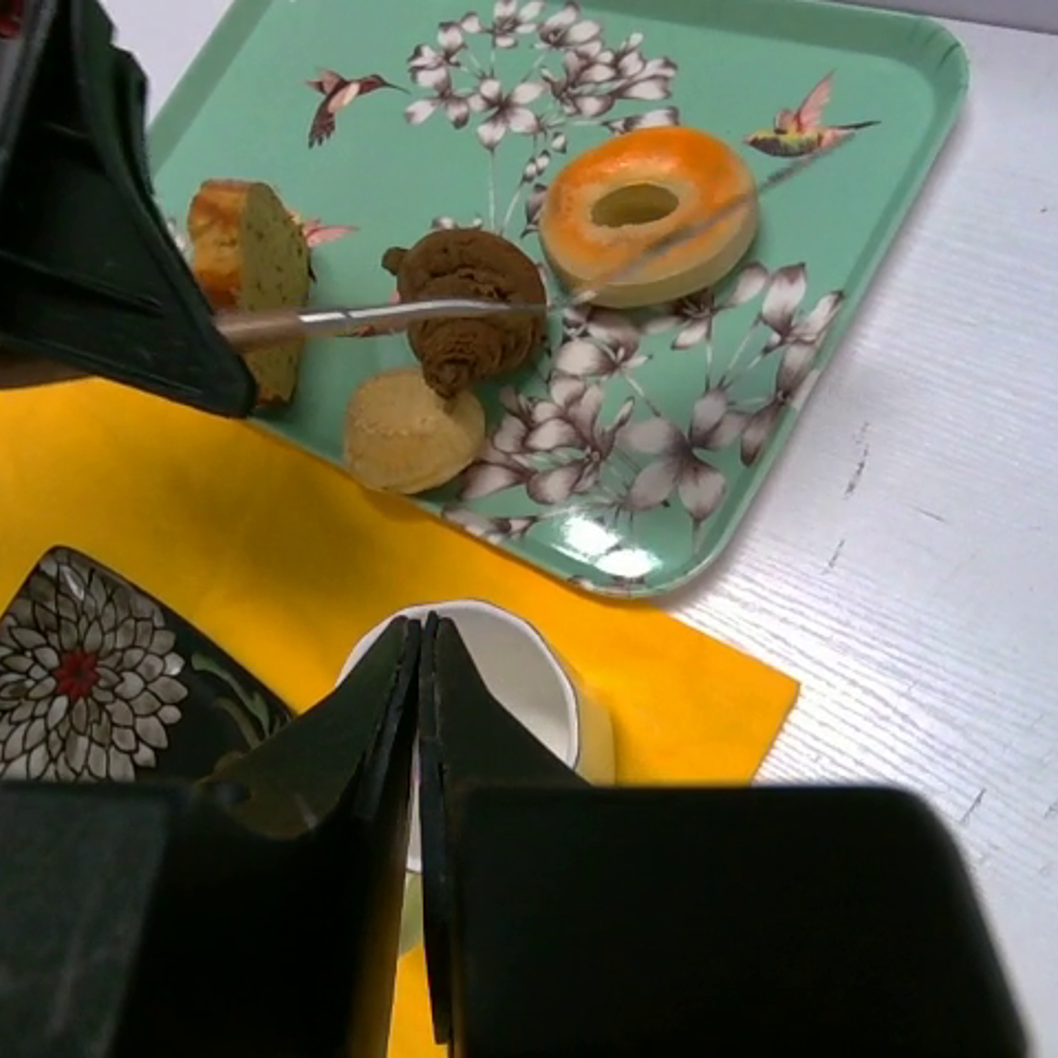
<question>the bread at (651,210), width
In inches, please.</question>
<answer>3.7</answer>
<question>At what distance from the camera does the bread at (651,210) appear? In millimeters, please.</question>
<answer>396</answer>
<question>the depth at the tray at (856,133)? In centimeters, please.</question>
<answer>40.1</answer>
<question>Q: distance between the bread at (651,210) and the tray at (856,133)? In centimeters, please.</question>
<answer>10.6</answer>
